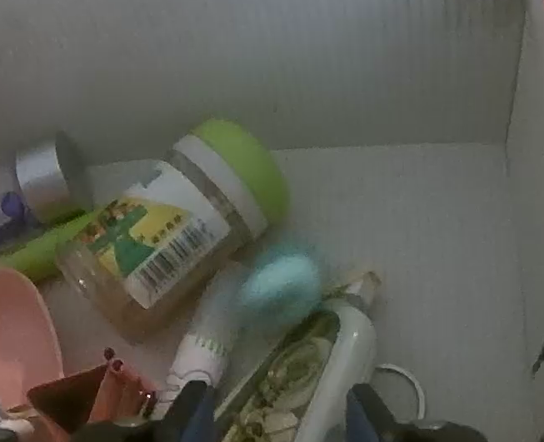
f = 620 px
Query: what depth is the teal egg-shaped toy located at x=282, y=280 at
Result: ~19.9 centimeters
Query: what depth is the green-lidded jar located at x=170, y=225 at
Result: ~20.6 centimeters
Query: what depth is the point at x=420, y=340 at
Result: ~21.5 centimeters
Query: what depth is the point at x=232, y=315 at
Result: ~21.5 centimeters
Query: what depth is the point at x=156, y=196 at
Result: ~21.1 centimeters
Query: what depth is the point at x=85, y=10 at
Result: ~21.2 centimeters
